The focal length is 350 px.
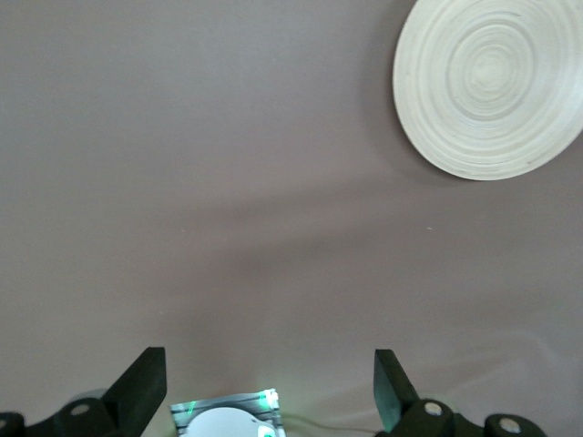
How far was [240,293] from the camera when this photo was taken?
0.583 metres

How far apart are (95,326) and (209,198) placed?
0.298m

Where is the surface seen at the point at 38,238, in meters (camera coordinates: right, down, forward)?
(-0.387, 0.023, 0.529)

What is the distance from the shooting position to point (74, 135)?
1.597ft

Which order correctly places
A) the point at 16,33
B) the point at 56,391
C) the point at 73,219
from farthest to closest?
the point at 56,391 > the point at 73,219 > the point at 16,33

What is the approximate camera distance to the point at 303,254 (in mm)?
570

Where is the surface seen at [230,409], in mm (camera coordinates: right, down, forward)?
(-118, 342, 643)

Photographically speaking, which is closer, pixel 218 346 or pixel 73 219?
pixel 73 219

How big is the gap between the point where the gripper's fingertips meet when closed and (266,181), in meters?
0.384

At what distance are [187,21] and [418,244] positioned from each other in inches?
18.55

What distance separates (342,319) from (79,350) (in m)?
0.451

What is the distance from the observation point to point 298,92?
1.614ft

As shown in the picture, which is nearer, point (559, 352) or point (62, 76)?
point (62, 76)

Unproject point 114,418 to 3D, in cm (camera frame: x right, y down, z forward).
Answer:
(-5.7, 6.2, 11.0)

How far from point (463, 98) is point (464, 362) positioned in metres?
0.476

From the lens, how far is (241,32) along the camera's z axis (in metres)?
0.463

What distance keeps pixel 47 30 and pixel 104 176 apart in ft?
0.631

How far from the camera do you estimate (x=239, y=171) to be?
518 mm

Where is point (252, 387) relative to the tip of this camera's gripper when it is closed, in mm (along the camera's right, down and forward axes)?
(-66, 241, 481)

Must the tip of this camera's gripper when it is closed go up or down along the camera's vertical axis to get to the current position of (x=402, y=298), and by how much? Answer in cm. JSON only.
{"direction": "down", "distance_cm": 6.8}

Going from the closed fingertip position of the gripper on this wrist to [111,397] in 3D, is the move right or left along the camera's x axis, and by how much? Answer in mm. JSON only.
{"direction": "left", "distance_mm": 49}

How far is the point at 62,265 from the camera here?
54.5 cm

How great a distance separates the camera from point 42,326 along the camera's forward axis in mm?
577

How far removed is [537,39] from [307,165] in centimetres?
36.5

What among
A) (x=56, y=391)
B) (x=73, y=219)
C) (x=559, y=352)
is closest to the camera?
(x=73, y=219)

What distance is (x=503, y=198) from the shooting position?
56.5cm
